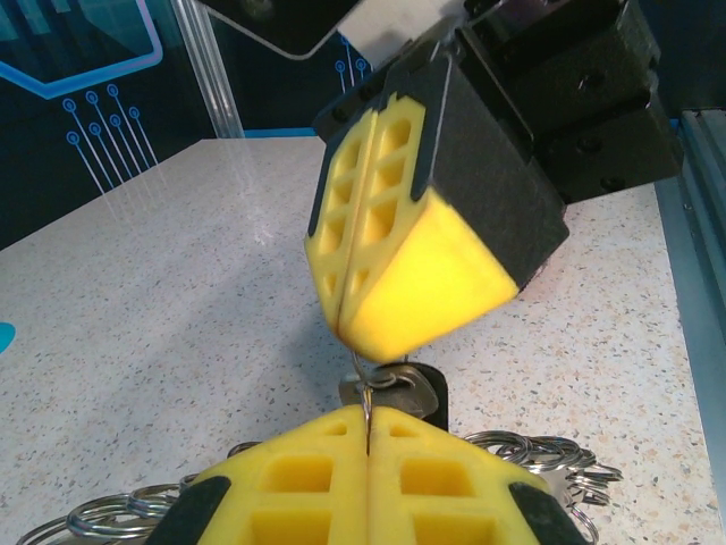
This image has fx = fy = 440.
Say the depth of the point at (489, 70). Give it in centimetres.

11.8cm

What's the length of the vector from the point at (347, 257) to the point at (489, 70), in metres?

0.064m

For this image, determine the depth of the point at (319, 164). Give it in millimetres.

609mm

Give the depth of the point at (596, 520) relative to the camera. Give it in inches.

7.5in

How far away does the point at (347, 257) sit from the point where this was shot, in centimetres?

10.7cm

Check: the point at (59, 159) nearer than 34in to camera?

yes

